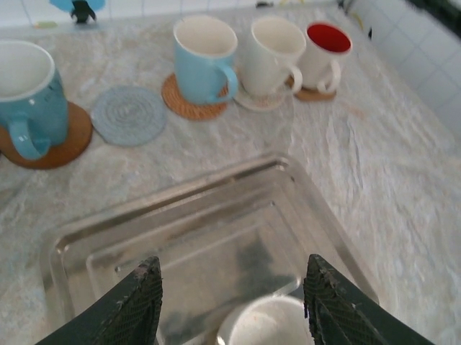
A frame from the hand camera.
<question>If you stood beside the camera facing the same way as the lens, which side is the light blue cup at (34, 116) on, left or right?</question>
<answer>left</answer>
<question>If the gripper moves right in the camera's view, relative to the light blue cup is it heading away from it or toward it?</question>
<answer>away from it</answer>
